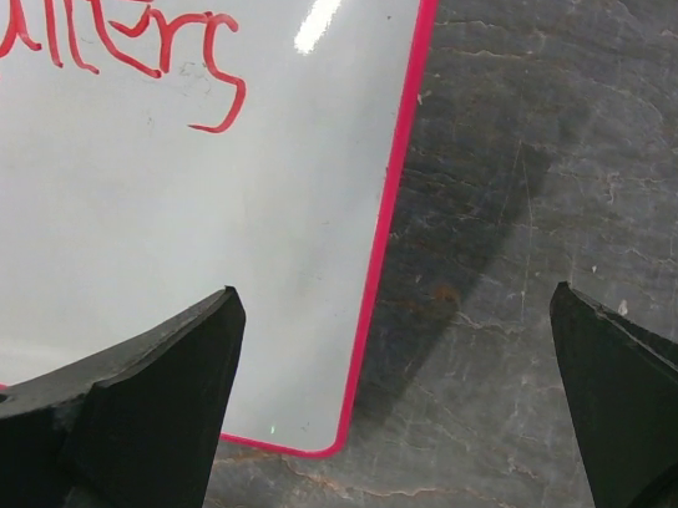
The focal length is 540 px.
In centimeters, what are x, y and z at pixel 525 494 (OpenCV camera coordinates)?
(12.6, 16.3, 35.4)

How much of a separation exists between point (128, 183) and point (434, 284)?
0.204 m

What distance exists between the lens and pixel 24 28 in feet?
0.690

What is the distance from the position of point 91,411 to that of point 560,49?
1.256 feet

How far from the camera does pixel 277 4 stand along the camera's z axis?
185mm

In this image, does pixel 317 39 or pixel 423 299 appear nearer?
pixel 317 39

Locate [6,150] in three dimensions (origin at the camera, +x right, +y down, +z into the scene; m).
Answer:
(-0.140, -0.045, 0.246)

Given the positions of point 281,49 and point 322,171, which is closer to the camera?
point 281,49

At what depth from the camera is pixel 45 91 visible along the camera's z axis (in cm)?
22.5

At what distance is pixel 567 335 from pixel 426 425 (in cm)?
25.1

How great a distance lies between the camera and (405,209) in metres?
0.369

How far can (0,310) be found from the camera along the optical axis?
314 mm

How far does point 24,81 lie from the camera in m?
0.224

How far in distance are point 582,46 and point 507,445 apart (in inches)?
11.22

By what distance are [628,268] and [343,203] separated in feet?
0.786

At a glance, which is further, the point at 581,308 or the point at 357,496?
the point at 357,496

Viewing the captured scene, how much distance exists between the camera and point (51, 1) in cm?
20.2

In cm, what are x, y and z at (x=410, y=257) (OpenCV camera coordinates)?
(5.0, 0.2, 36.8)

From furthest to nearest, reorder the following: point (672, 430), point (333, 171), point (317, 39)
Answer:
point (333, 171)
point (317, 39)
point (672, 430)

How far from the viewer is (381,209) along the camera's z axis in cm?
22.3

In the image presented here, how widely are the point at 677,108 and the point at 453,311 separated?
21.8cm

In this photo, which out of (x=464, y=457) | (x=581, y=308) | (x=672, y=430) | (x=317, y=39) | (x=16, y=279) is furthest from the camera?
(x=464, y=457)

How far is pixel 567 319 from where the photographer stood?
0.130 meters
